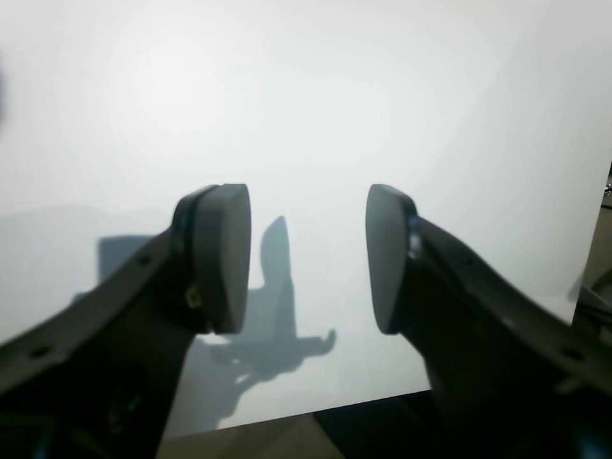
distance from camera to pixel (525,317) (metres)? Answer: About 0.059 metres.
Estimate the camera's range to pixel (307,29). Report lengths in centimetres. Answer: About 17.4 centimetres.
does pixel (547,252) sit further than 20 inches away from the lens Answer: No.
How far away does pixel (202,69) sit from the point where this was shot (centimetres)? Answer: About 16.0 centimetres.
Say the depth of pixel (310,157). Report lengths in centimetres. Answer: About 18.8 centimetres.
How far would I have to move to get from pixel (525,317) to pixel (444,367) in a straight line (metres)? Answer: About 0.023 metres.
